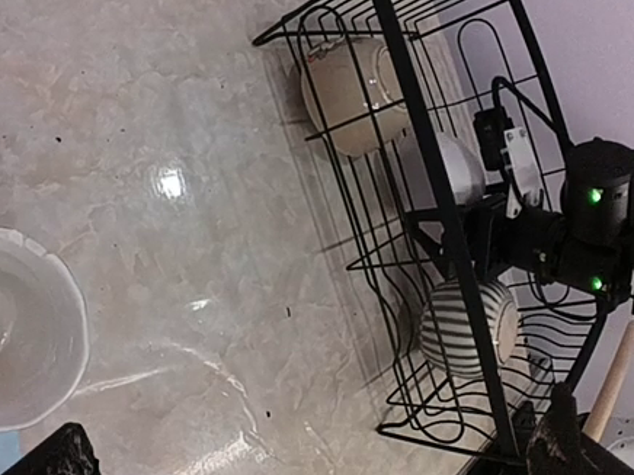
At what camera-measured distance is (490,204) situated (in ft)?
1.375

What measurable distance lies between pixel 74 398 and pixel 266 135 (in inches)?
10.30

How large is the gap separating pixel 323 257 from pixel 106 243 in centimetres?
20.1

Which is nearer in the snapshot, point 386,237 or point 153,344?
point 153,344

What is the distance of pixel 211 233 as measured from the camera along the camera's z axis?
0.382m

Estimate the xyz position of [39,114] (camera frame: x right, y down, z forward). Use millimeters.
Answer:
(-182, -79, 297)

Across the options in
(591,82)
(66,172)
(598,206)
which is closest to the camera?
(66,172)

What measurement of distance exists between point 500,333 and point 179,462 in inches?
11.68

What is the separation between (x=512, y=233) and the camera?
0.420 m

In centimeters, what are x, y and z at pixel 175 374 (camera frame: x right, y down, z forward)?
(-9.9, 9.7, 34.4)

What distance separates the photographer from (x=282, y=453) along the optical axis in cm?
39.7

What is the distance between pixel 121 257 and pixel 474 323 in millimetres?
245

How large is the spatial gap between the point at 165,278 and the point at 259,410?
0.130 m

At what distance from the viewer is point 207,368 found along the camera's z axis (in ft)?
1.188

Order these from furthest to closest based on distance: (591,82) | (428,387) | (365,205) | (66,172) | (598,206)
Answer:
1. (591,82)
2. (428,387)
3. (365,205)
4. (598,206)
5. (66,172)

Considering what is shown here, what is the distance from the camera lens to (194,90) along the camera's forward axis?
0.386 meters

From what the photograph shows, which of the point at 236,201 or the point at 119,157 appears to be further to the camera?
the point at 236,201

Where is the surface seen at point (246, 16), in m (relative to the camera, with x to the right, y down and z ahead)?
(-0.064, -0.201, 0.435)

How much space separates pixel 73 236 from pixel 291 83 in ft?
0.824

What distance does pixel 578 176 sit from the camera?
1.115 feet

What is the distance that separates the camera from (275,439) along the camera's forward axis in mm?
395

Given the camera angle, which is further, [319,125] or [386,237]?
[386,237]

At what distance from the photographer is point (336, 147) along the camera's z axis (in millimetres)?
440
